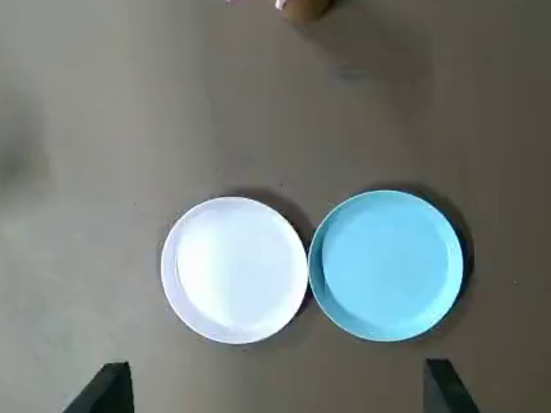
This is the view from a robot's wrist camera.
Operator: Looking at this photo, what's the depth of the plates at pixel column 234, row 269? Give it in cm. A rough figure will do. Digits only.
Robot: 63
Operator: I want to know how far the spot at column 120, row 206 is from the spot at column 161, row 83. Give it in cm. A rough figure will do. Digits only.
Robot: 17
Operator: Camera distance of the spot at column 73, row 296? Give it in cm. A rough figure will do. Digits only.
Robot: 68
